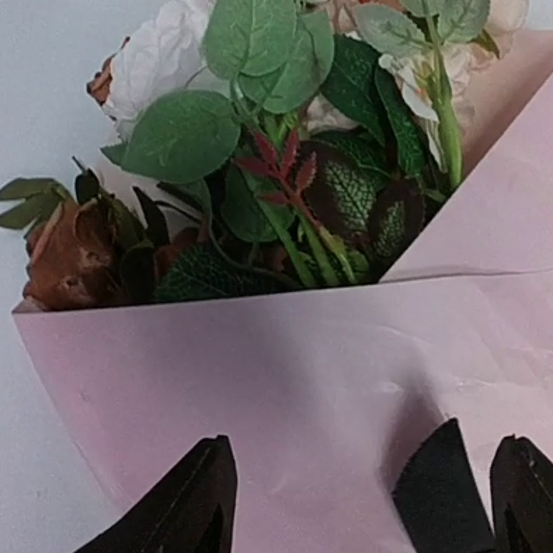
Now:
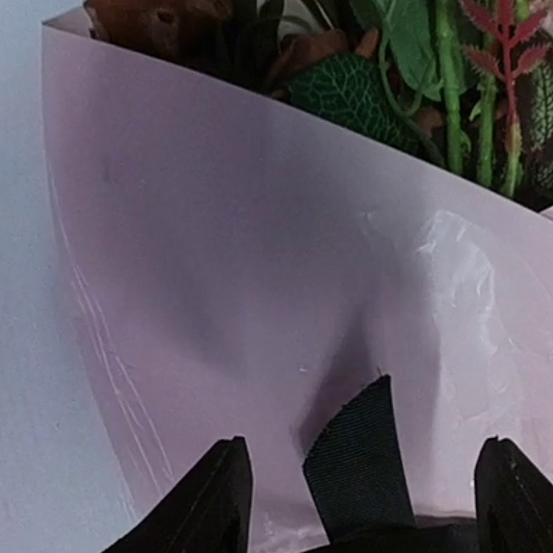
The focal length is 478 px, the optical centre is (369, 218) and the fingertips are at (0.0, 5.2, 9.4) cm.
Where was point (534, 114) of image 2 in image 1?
[342, 208]
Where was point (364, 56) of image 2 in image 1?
[200, 242]
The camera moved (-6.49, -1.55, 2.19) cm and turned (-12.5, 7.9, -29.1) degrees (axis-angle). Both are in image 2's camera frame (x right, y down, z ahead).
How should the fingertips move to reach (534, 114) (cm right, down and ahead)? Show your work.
Same point in image 1: (342, 208)
Lens distortion: large, but it mostly cancels out here
Without the rotation = (342, 208) rotated by (12.5, -7.9, 29.1) degrees = (311, 75)
Disparity in x = 311 − 534 = -223 px
Pixels from centre = 311 − 369 = -58 px
Depth = (focal length × move right − pixels from centre × move ahead) ÷ disparity = (478 × (-6.49) − (-58) × 2.19) ÷ (-223) = (-3102.22 − (-127.02)) ÷ (-223) = -2975.2 ÷ (-223) = 13.3 cm
Right of the camera ≈ 4.8 cm
Down from the camera ≈ -3.1 cm
Offset = (right, down, depth) − fingertips = (4.8, -3.1, 13.3) − (0.0, 5.2, 9.4) = (4.8, -8.3, 3.9) cm
Between the fingers? no
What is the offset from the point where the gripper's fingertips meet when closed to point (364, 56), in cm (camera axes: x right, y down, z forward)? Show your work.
Same point in image 1: (200, 242)
Lens distortion: small
Without the rotation = (200, 242) rotated by (12.5, -7.9, 29.1) degrees = (155, 28)
Disparity in x = 155 − 364 = -209 px
Pixels from centre = 155 − 369 = -214 px
Depth = (focal length × move right − pixels from centre × move ahead) ÷ disparity = (478 × (-6.49) − (-214) × 2.19) ÷ (-209) = (-3102.22 − (-468.66)) ÷ (-209) = -2633.56 ÷ (-209) = 12.6 cm
Right of the camera = (x − centre x) × depth ÷ focal length = (364 − 369) × 12.6 ÷ 478 = -0.1 cm
Down from the camera = (y − centre y) × depth ÷ focal length = (56 − 218) × 12.6 ÷ 478 = -4.3 cm
Offset = (right, down, depth) − fingertips = (-0.1, -4.3, 12.6) − (0.0, 5.2, 9.4) = (-0.1, -9.5, 3.2) cm
Between the fingers? no
